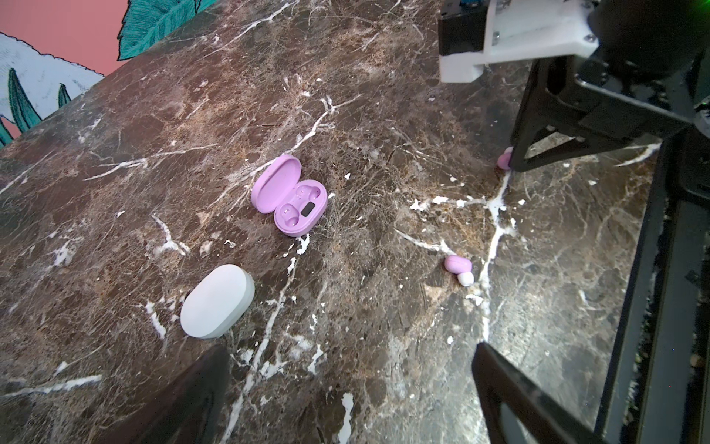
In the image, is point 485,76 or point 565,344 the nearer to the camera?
point 565,344

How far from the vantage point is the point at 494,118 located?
0.957 ft

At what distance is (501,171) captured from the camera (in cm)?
26.1

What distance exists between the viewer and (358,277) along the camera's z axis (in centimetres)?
22.7

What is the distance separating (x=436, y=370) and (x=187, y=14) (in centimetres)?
69.0

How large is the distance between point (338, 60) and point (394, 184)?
0.218m

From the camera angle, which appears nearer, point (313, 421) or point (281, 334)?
point (313, 421)

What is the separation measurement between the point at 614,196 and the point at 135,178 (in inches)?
20.47

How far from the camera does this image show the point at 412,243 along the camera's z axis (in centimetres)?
23.6

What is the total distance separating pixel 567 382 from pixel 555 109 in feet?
0.592

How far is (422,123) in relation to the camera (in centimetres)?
30.0

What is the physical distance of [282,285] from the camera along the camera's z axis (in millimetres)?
231

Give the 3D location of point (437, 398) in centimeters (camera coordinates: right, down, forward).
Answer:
(6.6, 12.7, 18.3)

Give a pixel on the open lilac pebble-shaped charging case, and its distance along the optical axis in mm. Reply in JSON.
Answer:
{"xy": [287, 202], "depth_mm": 248}

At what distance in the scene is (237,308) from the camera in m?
0.205

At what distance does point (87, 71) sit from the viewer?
0.417 m

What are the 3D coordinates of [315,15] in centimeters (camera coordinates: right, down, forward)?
(-5.5, -32.0, 42.9)

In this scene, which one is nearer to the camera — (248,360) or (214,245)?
(248,360)
